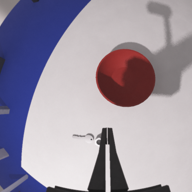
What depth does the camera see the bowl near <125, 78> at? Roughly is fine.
about 0.21 m
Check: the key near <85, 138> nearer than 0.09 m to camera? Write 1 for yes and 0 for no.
0
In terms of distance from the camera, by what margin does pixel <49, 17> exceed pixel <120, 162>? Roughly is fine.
about 1.09 m
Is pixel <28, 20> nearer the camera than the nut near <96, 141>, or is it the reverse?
the nut near <96, 141>
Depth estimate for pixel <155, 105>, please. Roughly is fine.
about 0.20 m
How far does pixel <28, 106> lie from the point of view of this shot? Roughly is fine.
about 1.20 m
